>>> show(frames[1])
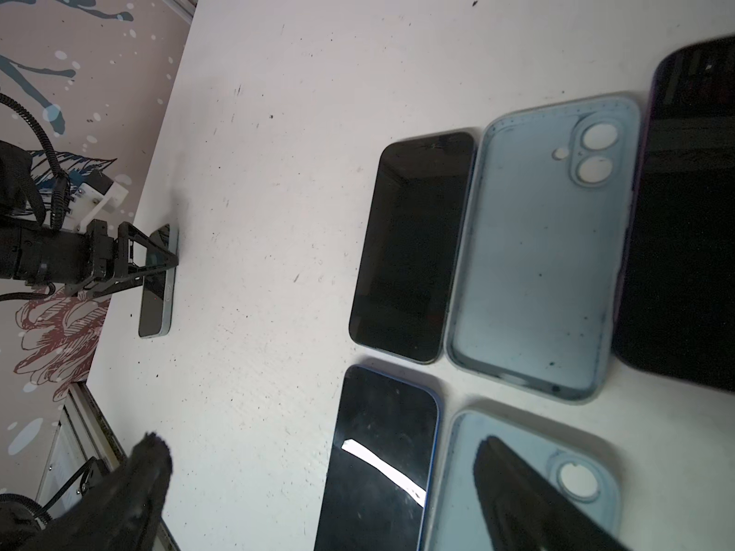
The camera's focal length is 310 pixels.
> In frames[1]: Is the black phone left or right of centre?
right
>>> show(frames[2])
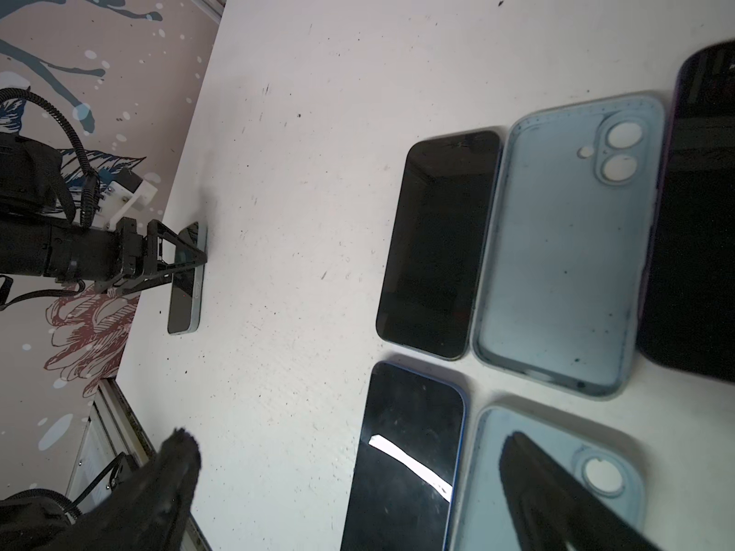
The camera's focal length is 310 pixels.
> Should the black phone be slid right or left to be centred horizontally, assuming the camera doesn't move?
left
